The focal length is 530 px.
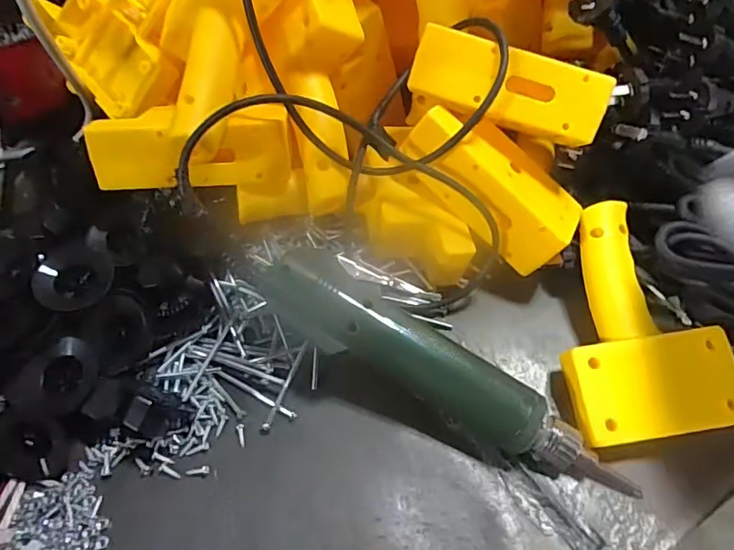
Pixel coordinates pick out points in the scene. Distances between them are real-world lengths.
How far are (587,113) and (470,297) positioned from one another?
0.146 meters

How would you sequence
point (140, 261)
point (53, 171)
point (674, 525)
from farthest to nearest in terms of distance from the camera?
point (53, 171) → point (140, 261) → point (674, 525)

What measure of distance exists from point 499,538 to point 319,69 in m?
0.316

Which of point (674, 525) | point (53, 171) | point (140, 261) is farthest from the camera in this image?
point (53, 171)

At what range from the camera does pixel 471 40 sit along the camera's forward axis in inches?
13.57

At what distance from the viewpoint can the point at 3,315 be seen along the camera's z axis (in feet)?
1.139

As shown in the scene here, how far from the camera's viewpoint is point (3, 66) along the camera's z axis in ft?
1.513

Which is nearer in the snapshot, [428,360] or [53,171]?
[428,360]

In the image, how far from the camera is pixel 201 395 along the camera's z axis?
1.147 ft

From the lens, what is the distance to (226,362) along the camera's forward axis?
356mm

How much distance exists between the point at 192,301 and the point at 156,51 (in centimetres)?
18.8

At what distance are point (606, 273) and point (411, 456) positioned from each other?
178 millimetres

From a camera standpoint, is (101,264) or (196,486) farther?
(101,264)

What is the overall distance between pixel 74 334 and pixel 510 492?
294 millimetres

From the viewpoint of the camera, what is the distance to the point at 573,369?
0.325 meters

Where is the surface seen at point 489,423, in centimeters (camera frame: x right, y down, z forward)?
(7.3, 9.0, 31.8)

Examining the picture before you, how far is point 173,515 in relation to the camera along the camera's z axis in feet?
1.029

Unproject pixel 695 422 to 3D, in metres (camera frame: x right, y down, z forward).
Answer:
(0.195, 0.088, 0.315)

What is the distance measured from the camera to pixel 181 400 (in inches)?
13.66

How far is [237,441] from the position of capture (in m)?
0.336

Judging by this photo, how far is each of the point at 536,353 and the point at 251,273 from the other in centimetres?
20.1

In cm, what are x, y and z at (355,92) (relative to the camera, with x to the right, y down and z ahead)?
(-0.9, -14.2, 41.0)
